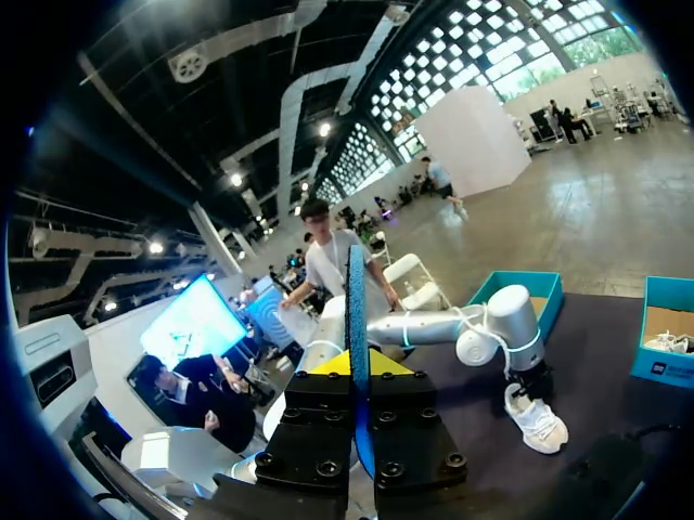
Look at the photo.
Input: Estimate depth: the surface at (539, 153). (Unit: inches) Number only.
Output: 202.6
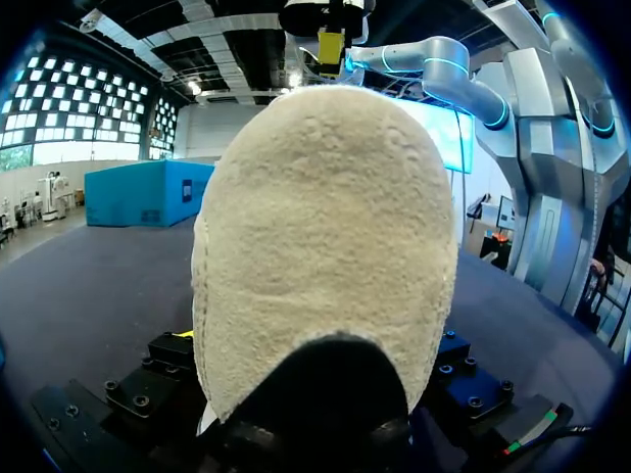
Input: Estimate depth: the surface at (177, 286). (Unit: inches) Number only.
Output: 6.9
